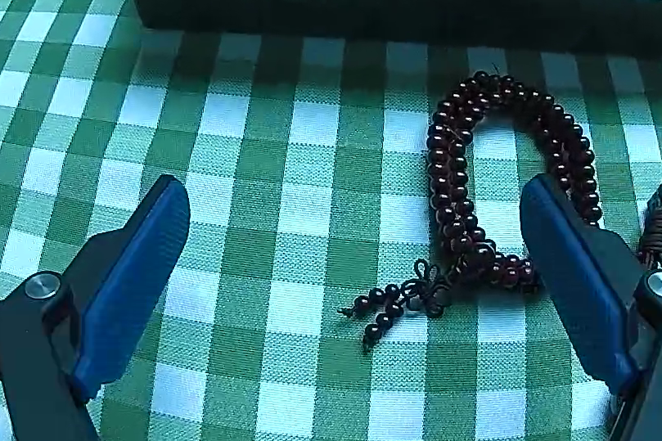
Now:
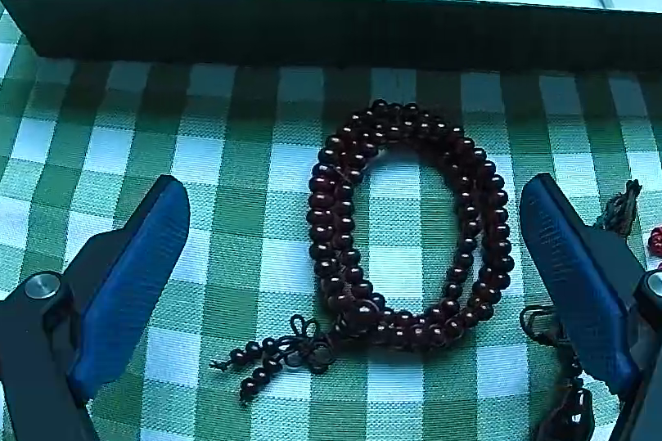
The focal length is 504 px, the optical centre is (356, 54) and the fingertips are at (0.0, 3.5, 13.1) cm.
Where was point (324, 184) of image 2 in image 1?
[440, 142]
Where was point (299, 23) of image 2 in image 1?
[406, 1]
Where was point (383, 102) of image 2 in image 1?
[484, 73]
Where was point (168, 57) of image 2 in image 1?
[279, 30]
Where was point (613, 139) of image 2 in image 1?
out of view
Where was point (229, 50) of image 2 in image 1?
[341, 24]
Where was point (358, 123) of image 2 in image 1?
[464, 90]
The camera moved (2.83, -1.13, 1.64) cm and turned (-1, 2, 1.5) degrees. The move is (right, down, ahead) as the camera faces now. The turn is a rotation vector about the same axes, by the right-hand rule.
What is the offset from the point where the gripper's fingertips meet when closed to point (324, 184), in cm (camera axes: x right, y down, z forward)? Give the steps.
Same point in image 1: (440, 142)
Lens distortion: small
Without the rotation = (440, 142) rotated by (1, -2, -1.5) degrees = (424, 131)
Parallax in x = 424 - 324 = 100 px
Pixels from centre = 424 - 356 = 68 px
Depth = (focal length × move right - pixels from centre × move ahead) / parallax = (504 × 2.83 - 68 × 1.64) / 100 = (1426.32 - 111.52) / 100 = 1314.8 / 100 = 13.1 cm
Right of the camera = (x - centre x) × depth / focal length = (324 - 356) × 13.1 / 504 = -0.8 cm
Down from the camera = (y - centre y) × depth / focal length = (184 - 54) × 13.1 / 504 = 3.4 cm
Offset = (right, down, depth) - fingertips = (-0.8, 3.4, 13.1) - (0.0, 3.5, 13.1) = (-0.8, -0.1, 0.0) cm
Would the fingertips close on that exact spot? yes
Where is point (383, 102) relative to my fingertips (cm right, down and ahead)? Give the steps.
Same point in image 1: (484, 73)
Lens distortion: small
Without the rotation = (484, 73) rotated by (1, -2, -1.5) degrees = (466, 61)
Parallax in x = 466 - 383 = 83 px
Pixels from centre = 466 - 356 = 110 px
Depth = (focal length × move right - pixels from centre × move ahead) / parallax = (504 × 2.83 - 110 × 1.64) / 83 = (1426.32 - 180.4) / 83 = 1245.92 / 83 = 15.0 cm
Right of the camera = (x - centre x) × depth / focal length = (383 - 356) × 15.0 / 504 = 0.8 cm
Down from the camera = (y - centre y) × depth / focal length = (102 - 54) × 15.0 / 504 = 1.4 cm
Offset = (right, down, depth) - fingertips = (0.8, 1.4, 15.0) - (0.0, 3.5, 13.1) = (0.8, -2.1, 1.9) cm
Would the fingertips close on that exact spot? no
